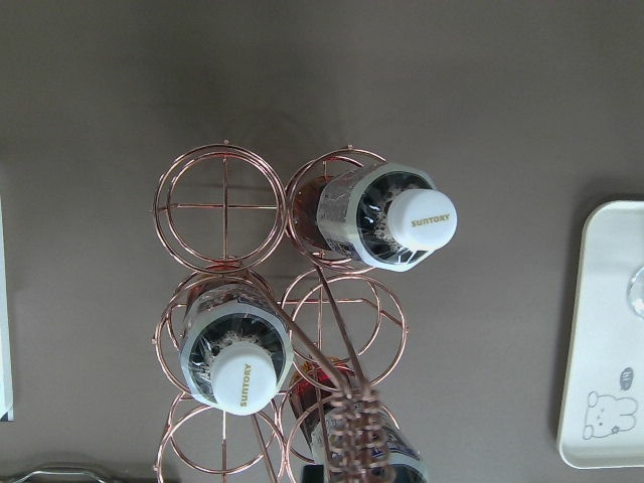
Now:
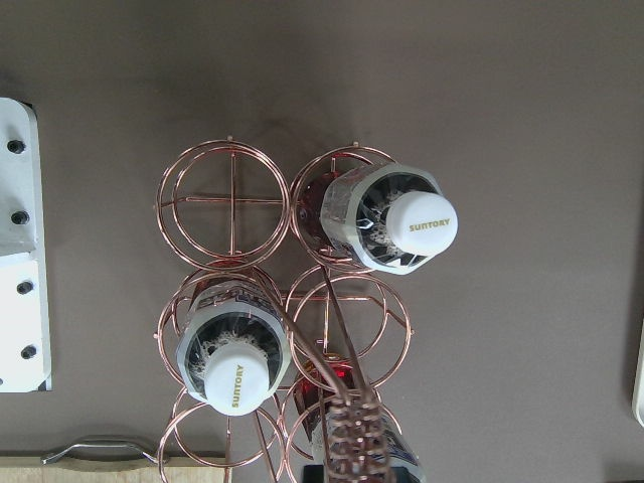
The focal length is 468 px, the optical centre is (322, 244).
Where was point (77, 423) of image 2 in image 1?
[38, 450]
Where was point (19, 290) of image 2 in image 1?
out of view
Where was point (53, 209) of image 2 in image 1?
[16, 254]
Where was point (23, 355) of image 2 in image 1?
out of view
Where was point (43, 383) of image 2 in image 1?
[5, 415]
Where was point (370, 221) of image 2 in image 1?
moved
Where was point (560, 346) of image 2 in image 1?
[492, 387]
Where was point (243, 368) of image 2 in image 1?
moved
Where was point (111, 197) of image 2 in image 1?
[71, 244]
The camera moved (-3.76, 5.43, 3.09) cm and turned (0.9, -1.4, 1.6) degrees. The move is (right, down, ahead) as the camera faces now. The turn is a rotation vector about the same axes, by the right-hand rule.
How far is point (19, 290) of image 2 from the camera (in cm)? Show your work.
In image 1: out of view, so can't triangulate
Estimated depth ≈ 40.4 cm
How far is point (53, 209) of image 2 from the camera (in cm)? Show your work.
In image 1: (16, 254)
Lens distortion: small
Corrected for the turn = (16, 254) rotated by (-0.9, 1.4, -1.6) degrees = (32, 269)
Shift in y = 269 − 209 = 60 px
Pixels from centre = 269 − 244 = 25 px
Depth = (focal length × move down − pixels from centre × move ahead) / shift = (468 × 5.43 − 25 × 3.09) / 60 = (2541.24 − 77.25) / 60 = 2463.99 / 60 = 41.1 cm
